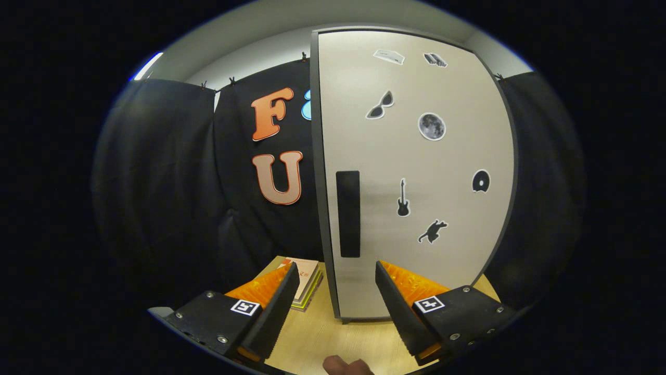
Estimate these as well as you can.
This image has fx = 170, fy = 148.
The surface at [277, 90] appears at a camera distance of 28 inches.
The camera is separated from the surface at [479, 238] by 9 inches.
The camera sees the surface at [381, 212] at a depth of 9 inches.
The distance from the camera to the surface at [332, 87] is 8 inches.
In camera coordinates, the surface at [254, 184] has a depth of 33 inches.
